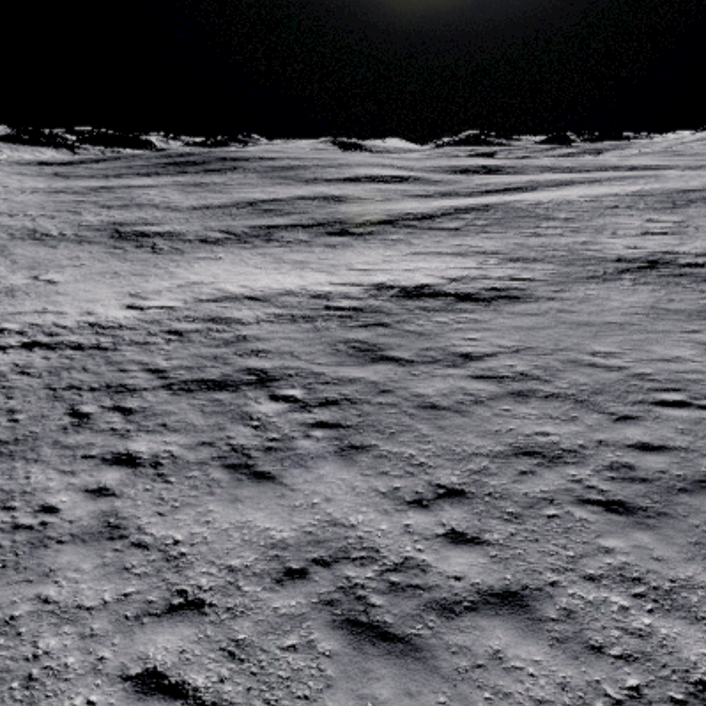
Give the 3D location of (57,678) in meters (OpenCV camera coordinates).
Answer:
(-3.17, 3.47, 6.25)

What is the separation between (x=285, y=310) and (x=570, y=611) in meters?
14.8

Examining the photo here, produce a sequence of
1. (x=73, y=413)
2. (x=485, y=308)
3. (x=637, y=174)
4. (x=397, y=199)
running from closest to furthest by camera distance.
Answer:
(x=73, y=413)
(x=485, y=308)
(x=397, y=199)
(x=637, y=174)

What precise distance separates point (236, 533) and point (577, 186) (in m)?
49.4

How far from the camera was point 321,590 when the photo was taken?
7.25m

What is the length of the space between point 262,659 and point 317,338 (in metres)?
11.0

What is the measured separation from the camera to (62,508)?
9133 mm

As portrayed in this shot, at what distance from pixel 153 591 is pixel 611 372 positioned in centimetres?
1028

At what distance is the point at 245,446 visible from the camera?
10730mm

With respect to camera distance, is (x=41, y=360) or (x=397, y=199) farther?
(x=397, y=199)

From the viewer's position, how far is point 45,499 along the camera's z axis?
939 cm

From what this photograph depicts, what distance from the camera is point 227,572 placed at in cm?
762

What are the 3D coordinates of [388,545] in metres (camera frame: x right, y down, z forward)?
(0.48, 2.61, 7.93)

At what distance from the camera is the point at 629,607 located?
6.73 m

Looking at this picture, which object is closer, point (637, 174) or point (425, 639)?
point (425, 639)

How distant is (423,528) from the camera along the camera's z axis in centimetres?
824

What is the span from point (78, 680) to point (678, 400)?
10891mm

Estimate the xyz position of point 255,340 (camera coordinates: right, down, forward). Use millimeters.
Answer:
(-2910, -414, 16834)

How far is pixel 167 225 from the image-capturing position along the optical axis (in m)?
40.2

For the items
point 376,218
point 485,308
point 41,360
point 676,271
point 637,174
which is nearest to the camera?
point 41,360

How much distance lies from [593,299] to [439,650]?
14386 mm

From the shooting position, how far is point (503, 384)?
1271 centimetres
